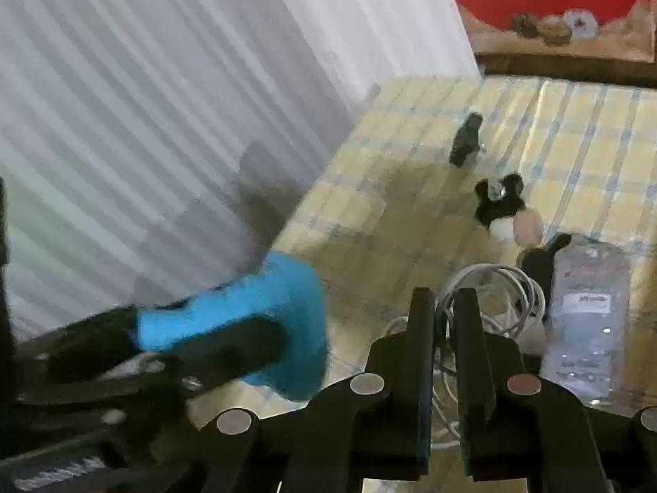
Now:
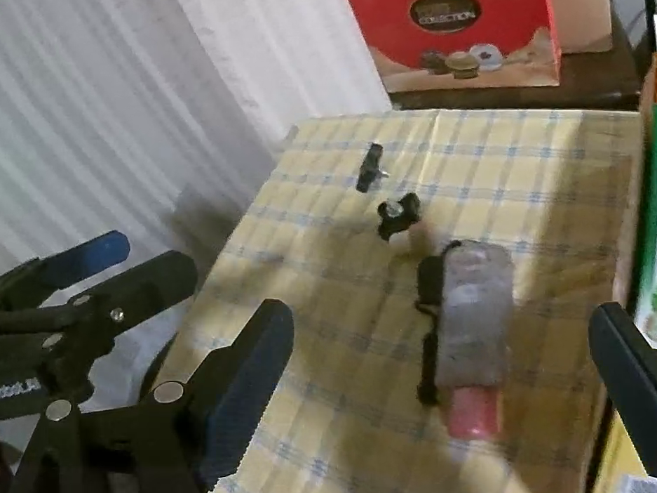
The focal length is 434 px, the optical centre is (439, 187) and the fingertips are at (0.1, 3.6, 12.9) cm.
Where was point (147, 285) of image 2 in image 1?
[226, 349]
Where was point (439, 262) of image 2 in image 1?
[548, 258]
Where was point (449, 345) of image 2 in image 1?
[560, 360]
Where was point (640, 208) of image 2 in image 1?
out of view
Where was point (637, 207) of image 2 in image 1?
out of view
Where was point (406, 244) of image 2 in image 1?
[508, 232]
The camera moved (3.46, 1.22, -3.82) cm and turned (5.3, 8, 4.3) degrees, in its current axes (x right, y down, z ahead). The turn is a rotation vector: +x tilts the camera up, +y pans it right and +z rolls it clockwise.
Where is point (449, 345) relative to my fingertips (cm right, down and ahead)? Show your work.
In image 1: (560, 360)
Lens distortion: too large to triangulate
Depth ≈ 24.1 cm
Right of the camera ≈ 0.6 cm
Down from the camera ≈ 9.2 cm
From the fingertips = (right, down, depth) − fingertips = (0.6, 9.2, 24.1) − (0.1, 3.6, 12.9) = (0.5, 5.6, 11.2) cm
Between the fingers? no
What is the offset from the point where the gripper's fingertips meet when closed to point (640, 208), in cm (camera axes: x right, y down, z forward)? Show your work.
In image 1: out of view, so can't triangulate
Depth ≈ 20.5 cm
Right of the camera ≈ 10.3 cm
Down from the camera ≈ 1.1 cm
From the fingertips = (right, down, depth) − fingertips = (10.3, 1.1, 20.5) − (0.1, 3.6, 12.9) = (10.2, -2.5, 7.6) cm
Between the fingers? no
